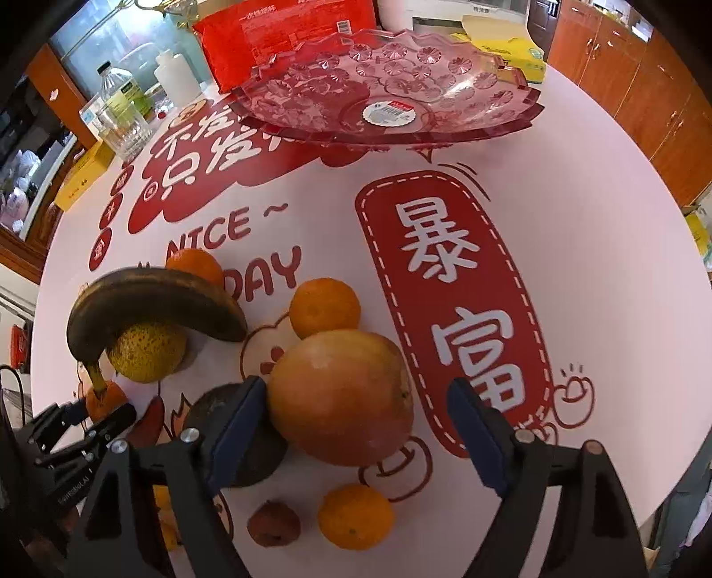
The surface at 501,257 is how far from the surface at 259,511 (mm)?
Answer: 225 millimetres
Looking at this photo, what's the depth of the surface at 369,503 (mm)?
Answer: 110 millimetres
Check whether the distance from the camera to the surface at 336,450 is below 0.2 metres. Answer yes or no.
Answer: Yes
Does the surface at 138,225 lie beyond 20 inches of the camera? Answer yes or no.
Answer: No
